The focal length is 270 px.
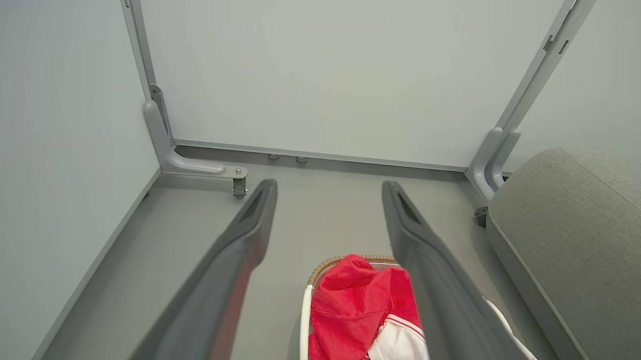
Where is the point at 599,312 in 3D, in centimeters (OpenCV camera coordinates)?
(44.1, 21.0, 39.0)

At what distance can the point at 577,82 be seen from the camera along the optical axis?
694 mm

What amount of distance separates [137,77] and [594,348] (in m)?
0.939

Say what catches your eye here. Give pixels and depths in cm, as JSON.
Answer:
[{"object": "clothing", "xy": [354, 306], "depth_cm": 40.3}]

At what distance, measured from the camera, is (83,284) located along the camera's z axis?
0.421m

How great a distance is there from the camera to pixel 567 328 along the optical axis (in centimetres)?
43.7

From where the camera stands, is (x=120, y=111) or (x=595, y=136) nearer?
(x=120, y=111)

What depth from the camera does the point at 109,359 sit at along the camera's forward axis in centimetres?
41.6

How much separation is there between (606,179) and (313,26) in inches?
25.13

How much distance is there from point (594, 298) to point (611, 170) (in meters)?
0.227

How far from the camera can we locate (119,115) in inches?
18.61

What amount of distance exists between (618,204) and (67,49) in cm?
86.3

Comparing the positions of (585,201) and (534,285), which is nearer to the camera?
(585,201)

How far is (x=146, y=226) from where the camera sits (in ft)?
2.017

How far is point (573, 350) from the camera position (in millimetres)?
428

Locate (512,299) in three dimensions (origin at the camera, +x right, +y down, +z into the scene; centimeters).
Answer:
(44.6, 27.8, 59.8)

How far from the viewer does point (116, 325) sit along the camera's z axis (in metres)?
0.455

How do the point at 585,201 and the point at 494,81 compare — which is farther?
the point at 494,81
